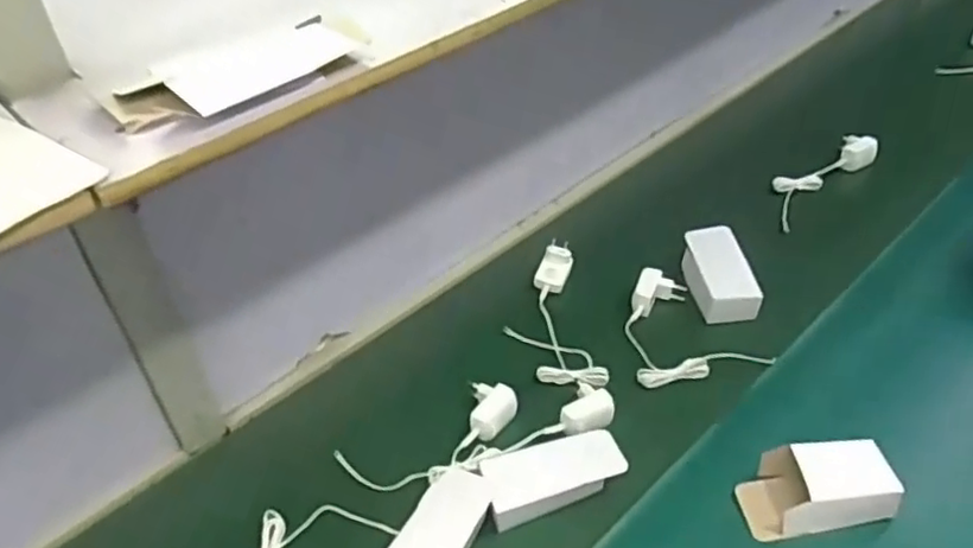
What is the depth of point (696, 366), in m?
0.93
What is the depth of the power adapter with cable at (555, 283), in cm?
96.2
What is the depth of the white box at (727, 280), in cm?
100.8
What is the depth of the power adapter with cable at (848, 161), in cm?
118.8
